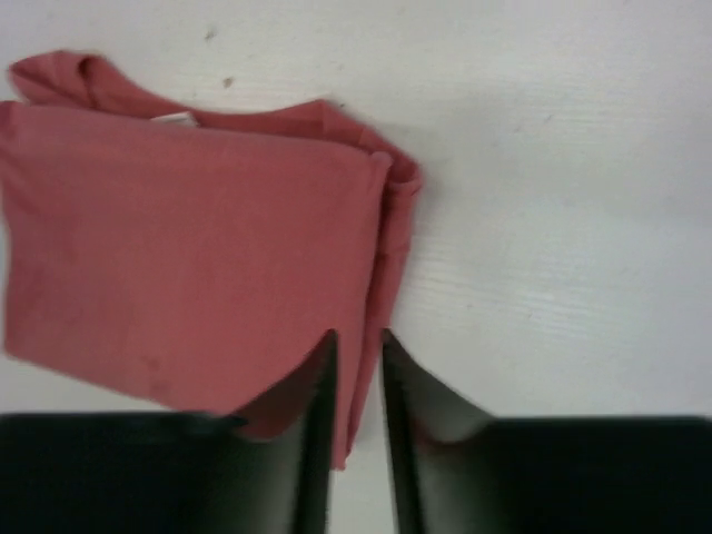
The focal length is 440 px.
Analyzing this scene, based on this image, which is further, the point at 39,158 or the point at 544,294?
the point at 39,158

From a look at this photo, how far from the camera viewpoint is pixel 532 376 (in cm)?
26.8

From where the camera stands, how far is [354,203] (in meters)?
0.224

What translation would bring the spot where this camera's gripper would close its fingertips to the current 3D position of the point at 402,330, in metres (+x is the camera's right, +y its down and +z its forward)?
(0.025, 0.018, 0.129)

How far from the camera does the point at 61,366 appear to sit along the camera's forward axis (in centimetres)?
30.7

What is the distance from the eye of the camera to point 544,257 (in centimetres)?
24.4

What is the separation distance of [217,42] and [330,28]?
0.222 ft

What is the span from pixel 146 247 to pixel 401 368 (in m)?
0.222

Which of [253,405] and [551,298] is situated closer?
[253,405]

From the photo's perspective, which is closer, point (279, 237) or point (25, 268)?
point (279, 237)

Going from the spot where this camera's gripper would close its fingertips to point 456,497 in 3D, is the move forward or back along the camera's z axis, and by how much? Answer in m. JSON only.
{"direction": "back", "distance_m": 0.107}

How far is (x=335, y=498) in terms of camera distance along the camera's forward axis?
33.6 centimetres

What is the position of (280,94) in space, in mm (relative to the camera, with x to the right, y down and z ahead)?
(-48, -103, 249)

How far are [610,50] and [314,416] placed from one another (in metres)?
0.224

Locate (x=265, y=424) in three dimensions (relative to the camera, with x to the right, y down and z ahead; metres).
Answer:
(-0.017, 0.025, 0.072)

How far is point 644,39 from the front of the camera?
203mm

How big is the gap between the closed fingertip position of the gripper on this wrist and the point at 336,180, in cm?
10.1

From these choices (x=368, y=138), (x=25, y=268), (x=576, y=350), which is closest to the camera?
(x=368, y=138)

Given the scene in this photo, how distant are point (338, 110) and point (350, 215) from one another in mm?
63

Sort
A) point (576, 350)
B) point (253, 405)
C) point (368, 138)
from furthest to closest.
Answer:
point (576, 350) > point (368, 138) > point (253, 405)

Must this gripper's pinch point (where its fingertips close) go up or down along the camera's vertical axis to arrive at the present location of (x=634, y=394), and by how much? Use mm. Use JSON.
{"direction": "down", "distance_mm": 54}

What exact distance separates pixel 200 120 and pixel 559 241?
0.724 ft

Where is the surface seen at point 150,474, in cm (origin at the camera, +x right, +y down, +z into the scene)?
(-1.5, 1.4, 3.1)

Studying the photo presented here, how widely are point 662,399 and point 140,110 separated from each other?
36.0 centimetres

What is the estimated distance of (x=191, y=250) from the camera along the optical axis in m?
0.263

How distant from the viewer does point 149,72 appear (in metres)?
0.262

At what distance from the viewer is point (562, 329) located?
0.837ft
